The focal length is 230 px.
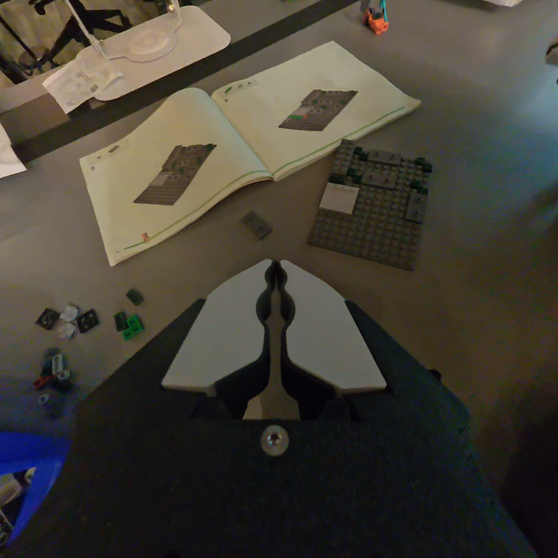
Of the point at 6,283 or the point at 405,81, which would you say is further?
the point at 405,81

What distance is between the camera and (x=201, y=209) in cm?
24.4

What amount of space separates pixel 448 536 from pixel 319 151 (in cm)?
29.2

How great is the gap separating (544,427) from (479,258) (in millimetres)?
129

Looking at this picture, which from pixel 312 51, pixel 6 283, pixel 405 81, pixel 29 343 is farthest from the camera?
pixel 312 51

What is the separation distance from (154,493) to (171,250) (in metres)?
0.228

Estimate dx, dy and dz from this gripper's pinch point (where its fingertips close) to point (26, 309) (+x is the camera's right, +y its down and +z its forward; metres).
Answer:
(-0.246, 0.039, 0.085)

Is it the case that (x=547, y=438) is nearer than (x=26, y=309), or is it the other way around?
(x=547, y=438)

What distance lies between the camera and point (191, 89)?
0.974 ft

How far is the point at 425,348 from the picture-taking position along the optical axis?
0.608 ft

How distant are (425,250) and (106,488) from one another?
24.7 cm

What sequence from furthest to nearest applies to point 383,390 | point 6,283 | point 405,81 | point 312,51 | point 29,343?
point 312,51 → point 405,81 → point 6,283 → point 29,343 → point 383,390

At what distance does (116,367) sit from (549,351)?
1.133 ft

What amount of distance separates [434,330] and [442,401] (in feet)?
0.503

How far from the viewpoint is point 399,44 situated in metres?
0.325

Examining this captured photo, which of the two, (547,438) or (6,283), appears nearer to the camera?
(547,438)

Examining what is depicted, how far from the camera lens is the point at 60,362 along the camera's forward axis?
0.671 feet

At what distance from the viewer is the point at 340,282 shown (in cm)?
21.1

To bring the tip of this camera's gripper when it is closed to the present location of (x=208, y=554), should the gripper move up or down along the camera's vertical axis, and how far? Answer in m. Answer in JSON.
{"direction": "down", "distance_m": 0.051}

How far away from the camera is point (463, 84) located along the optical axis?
0.286m

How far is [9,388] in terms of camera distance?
0.203m

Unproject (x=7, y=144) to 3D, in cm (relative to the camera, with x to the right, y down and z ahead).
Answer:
(-32.4, -16.0, 27.9)

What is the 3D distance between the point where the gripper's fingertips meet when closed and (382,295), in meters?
0.112

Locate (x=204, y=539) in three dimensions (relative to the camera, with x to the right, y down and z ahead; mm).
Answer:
(-12, 41, 37)

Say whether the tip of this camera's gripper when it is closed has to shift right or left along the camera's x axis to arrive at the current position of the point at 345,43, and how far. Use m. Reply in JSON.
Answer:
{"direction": "right", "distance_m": 0.098}

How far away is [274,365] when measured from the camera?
19.1 cm

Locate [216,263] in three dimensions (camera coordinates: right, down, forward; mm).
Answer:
(-61, -16, 230)
